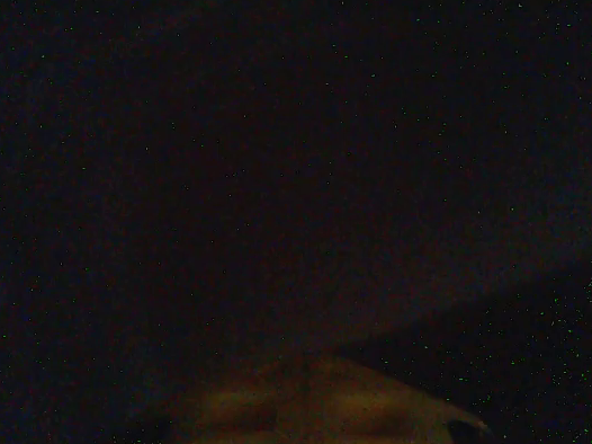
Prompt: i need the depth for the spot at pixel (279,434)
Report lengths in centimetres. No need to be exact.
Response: 6 cm

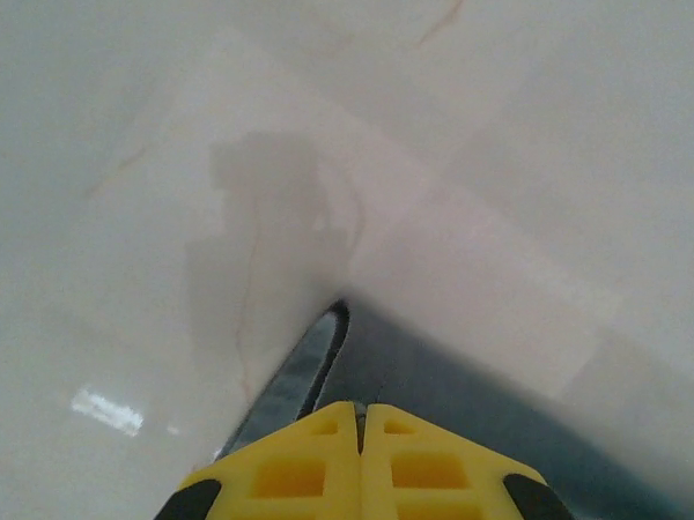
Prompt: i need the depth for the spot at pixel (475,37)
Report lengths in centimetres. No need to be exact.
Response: 14 cm

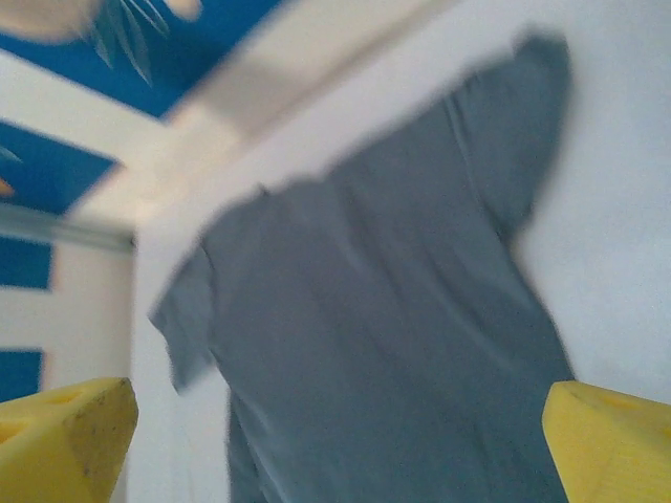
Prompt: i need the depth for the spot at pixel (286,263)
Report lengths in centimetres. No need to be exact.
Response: 55 cm

